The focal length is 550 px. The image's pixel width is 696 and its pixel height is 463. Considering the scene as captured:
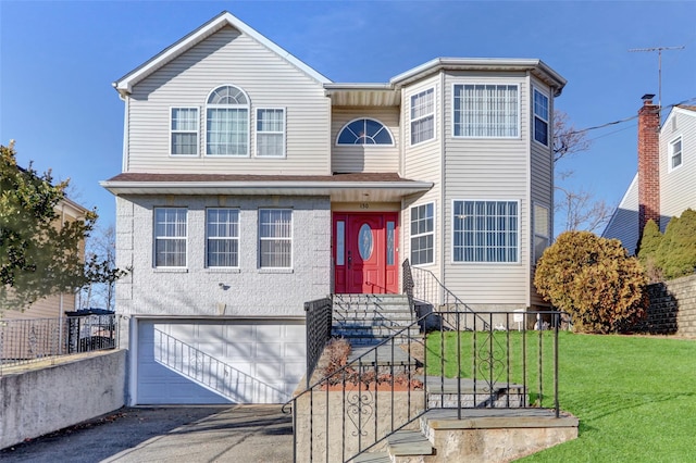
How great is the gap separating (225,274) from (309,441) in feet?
23.7

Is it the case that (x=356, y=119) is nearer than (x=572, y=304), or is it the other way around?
(x=572, y=304)

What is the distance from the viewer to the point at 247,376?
13469 mm

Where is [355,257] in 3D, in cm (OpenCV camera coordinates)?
(19, 67, 1458)

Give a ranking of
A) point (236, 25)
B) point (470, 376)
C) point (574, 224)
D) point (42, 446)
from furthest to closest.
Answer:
1. point (574, 224)
2. point (236, 25)
3. point (42, 446)
4. point (470, 376)

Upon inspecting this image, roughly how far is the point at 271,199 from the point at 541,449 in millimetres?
9229

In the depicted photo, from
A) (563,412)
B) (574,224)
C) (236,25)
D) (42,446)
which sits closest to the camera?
(563,412)

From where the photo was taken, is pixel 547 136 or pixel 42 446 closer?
pixel 42 446

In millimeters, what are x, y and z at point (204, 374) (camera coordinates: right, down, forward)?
(-3465, 3465, 13422)

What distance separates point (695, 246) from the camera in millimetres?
14336

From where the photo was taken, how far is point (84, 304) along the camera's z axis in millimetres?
35531

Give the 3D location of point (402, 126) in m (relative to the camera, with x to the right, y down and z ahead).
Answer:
(1.44, -2.76, 14.57)

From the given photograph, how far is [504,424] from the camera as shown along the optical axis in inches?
221

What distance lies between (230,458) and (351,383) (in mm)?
2638

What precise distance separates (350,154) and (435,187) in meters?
2.68

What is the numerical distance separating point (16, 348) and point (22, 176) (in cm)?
340

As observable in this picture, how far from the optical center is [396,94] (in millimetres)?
14484

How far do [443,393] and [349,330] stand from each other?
16.6ft

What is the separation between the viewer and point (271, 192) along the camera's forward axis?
13273 mm

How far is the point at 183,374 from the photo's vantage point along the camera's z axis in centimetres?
1341

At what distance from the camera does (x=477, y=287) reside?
13.1 metres

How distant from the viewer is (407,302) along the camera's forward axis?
41.6 feet

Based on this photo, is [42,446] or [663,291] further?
[663,291]
